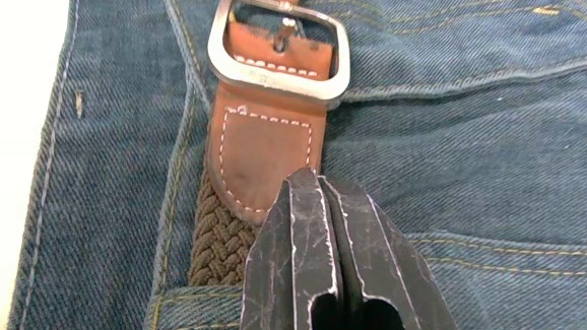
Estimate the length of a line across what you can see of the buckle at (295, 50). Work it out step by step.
True span ≈ 4.1 cm
Endpoints: (210, 32), (349, 62)
Span in the image = √((349 − 210)² + (62 − 32)²) = 142 px
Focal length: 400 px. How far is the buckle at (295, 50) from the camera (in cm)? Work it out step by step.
Depth = focal length × true span ÷ span in the image = 400 × 4.1 ÷ 142 = 11.5 cm
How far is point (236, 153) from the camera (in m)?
0.105
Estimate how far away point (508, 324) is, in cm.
9.5
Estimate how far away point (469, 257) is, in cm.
10.5
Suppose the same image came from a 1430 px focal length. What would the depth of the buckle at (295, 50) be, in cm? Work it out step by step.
Depth = focal length × true span ÷ span in the image = 1430 × 4.1 ÷ 142 = 41.3 cm
